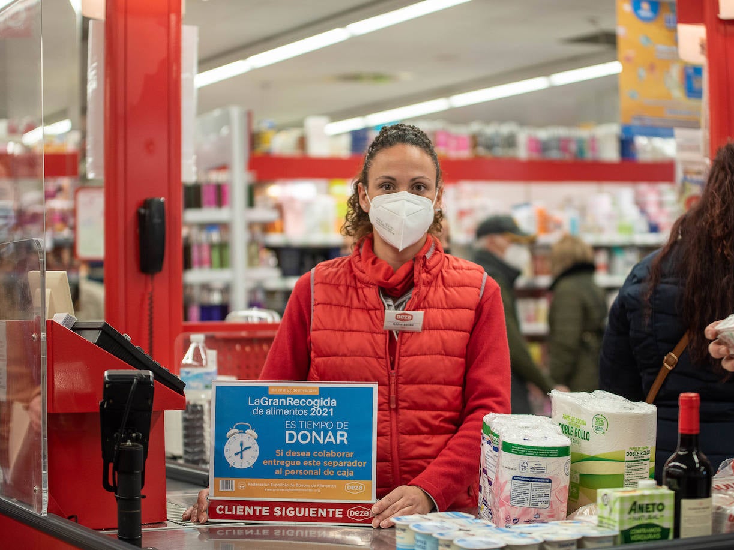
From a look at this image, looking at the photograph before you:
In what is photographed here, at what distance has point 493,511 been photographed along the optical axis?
5.92 feet

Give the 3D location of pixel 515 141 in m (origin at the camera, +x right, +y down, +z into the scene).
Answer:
(1.57, -1.41, 9.37)

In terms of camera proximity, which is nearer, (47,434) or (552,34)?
(47,434)

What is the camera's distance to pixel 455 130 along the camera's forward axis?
9.22m

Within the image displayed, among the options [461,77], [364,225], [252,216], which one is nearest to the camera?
[364,225]

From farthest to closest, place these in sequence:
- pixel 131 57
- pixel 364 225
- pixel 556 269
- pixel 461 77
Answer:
1. pixel 461 77
2. pixel 556 269
3. pixel 131 57
4. pixel 364 225

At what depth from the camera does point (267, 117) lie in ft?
51.4

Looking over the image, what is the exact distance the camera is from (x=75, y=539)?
183 cm

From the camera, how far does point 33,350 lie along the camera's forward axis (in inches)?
79.3

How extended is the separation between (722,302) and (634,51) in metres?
3.37

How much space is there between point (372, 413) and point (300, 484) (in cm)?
23

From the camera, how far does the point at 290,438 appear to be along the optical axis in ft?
6.63

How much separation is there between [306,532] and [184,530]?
0.29 m

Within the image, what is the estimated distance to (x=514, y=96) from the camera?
1426 cm

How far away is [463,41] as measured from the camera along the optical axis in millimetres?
11040

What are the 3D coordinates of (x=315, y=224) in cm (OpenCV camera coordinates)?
(-47, -47, 830)

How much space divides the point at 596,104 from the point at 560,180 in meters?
5.46

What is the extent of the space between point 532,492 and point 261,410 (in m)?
0.65

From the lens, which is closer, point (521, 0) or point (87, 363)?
point (87, 363)

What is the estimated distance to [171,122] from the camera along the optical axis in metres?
3.29

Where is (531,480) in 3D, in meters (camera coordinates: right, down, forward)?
(0.32, 0.40, 1.72)

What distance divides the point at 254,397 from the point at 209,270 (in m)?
5.68

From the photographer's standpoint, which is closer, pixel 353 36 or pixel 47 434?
pixel 47 434
